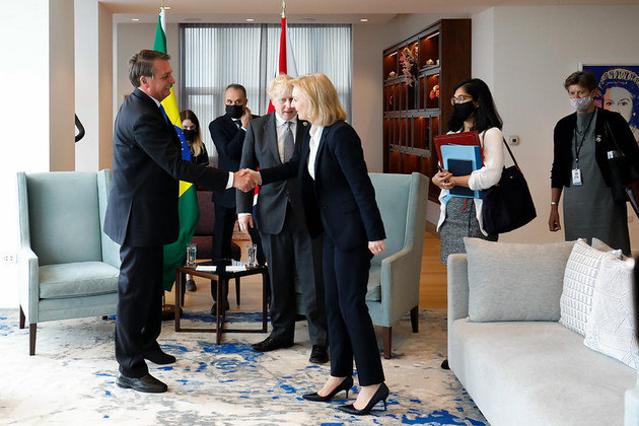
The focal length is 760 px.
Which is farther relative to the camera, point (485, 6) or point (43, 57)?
point (485, 6)

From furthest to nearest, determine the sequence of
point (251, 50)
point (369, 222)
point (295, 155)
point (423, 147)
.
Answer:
1. point (251, 50)
2. point (423, 147)
3. point (295, 155)
4. point (369, 222)

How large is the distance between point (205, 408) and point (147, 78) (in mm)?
1587

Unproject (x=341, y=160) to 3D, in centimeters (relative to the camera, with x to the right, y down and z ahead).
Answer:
(9, -22, 320)

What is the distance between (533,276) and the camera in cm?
345

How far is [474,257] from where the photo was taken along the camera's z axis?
3512 mm

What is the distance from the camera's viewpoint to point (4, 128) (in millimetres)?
5473

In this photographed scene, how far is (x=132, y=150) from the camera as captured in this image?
360 centimetres

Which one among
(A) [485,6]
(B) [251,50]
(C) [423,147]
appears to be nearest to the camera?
(A) [485,6]

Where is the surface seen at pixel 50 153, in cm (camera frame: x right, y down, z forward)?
(-197, -43, 554)

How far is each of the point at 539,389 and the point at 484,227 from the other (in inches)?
52.0

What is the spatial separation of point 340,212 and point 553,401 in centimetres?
120

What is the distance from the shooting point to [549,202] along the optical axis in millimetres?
7777

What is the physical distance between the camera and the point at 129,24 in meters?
12.3

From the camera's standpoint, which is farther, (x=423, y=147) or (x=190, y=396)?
(x=423, y=147)

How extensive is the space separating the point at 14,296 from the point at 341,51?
8366 mm

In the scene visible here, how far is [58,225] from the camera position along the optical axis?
4.87 meters

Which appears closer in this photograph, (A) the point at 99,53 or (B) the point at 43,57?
(B) the point at 43,57

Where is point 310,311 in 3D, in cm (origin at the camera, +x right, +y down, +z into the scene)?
(-5, 57, 436)

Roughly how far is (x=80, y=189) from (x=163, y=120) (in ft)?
5.20

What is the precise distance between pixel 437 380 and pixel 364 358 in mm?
732

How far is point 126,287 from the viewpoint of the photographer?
368 centimetres

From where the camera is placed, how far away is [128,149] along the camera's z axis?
3.60m
